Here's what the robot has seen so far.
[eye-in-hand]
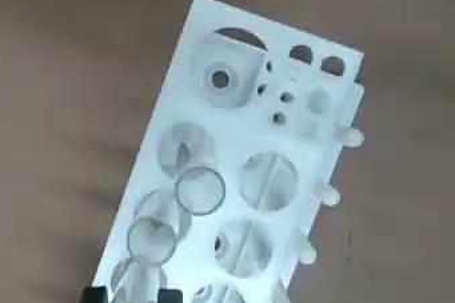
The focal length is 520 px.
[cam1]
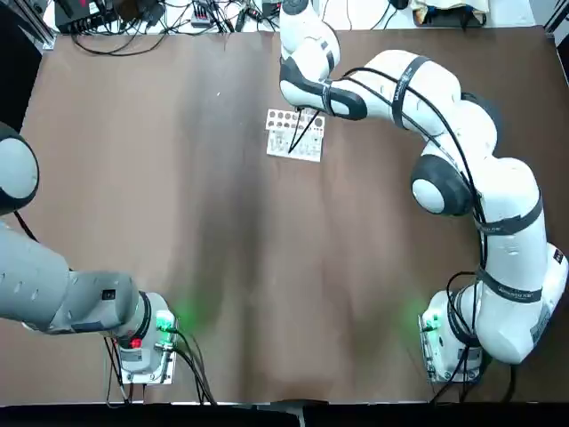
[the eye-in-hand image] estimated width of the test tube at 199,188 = 1.7 cm
